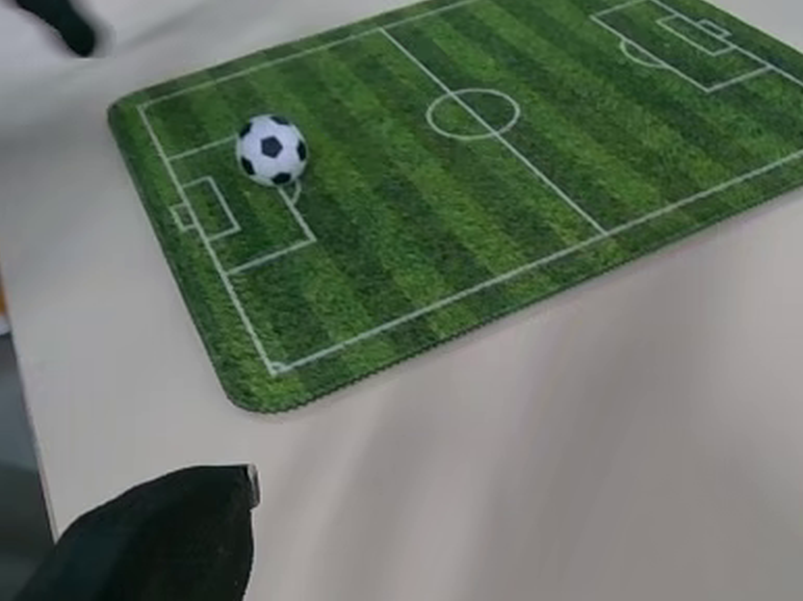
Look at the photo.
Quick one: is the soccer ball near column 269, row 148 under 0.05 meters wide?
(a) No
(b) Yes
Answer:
b
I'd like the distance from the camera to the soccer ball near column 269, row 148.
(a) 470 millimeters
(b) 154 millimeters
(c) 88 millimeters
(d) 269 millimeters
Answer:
d
